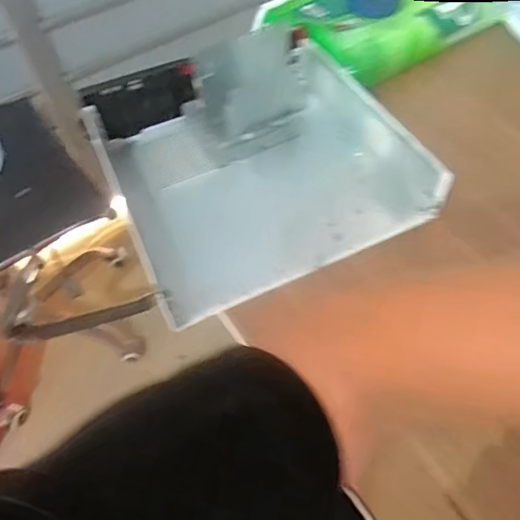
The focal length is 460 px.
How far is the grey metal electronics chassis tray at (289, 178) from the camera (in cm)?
56.5
